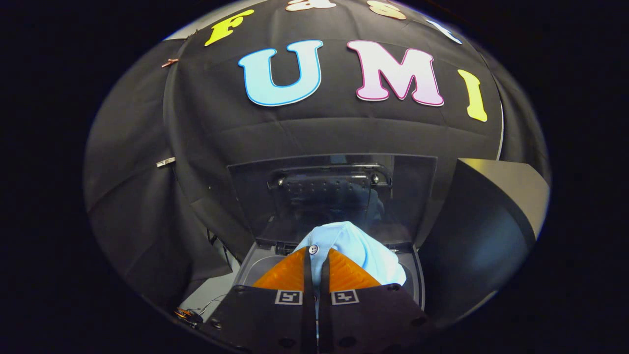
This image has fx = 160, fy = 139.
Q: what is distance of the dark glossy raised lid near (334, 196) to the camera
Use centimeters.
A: The depth is 24.9 centimeters.
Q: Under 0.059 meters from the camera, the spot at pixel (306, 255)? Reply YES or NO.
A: NO
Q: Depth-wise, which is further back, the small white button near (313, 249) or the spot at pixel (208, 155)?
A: The spot at pixel (208, 155) is further away.
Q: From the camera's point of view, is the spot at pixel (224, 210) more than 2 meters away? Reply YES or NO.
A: NO
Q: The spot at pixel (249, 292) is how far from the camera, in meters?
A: It's roughly 0.058 meters from the lens.
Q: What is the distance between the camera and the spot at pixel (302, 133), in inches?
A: It's 21.1 inches away.
